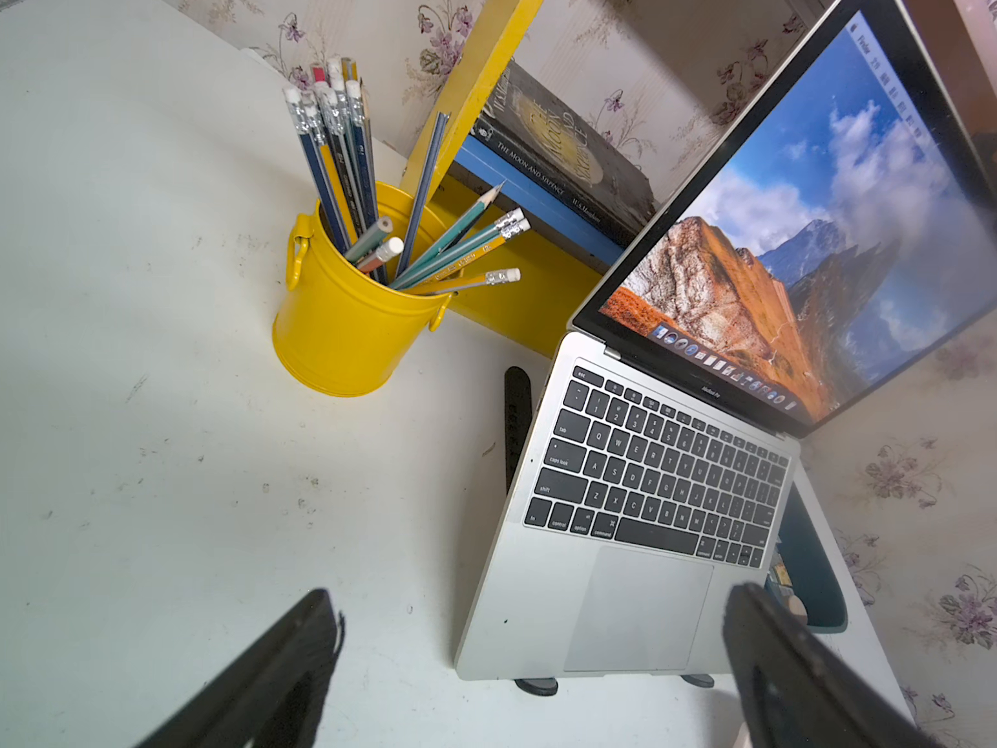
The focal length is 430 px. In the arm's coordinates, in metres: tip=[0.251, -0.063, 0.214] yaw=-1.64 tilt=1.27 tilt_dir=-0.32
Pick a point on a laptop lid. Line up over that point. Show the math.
Laptop lid: pixel (818, 258)
Where the gripper would land: (283, 696)
Error right in the picture ~ 0.179 m
Error up in the picture ~ 0.200 m
Picture right, in the arm's axes = (cos(yaw), sin(yaw)) = (cos(-1.64), sin(-1.64)) = (-0.069, -0.998)
Picture up, in the arm's axes = (-sin(yaw), cos(yaw)) = (0.998, -0.069)
Move = error right * picture right + error up * picture up = 0.179 * (-0.069, -0.998) + 0.200 * (0.998, -0.069) = (0.187, -0.192) m
New position = tip + move = (0.251, -0.063) + (0.187, -0.192) = (0.438, -0.255) m
Distance to move = sqrt(0.187**2 + (-0.192)**2) = 0.268 m
Lined up before the move (within 0.02 m)? 0.268 >= 0.02, so no
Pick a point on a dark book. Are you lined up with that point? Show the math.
Dark book: pixel (529, 126)
Where the gripper would land: (283, 696)
Error right in the picture ~ 0.031 m
Error up in the picture ~ 0.369 m
Picture right, in the arm's axes = (cos(yaw), sin(yaw)) = (cos(-1.64), sin(-1.64)) = (-0.069, -0.998)
Picture up, in the arm's axes = (-sin(yaw), cos(yaw)) = (0.998, -0.069)
Move = error right * picture right + error up * picture up = 0.031 * (-0.069, -0.998) + 0.369 * (0.998, -0.069) = (0.366, -0.056) m
New position = tip + move = (0.251, -0.063) + (0.366, -0.056) = (0.617, -0.119) m
Distance to move = sqrt(0.366**2 + (-0.056)**2) = 0.370 m
Lined up (within 0.02 m)? 0.370 >= 0.02, so no
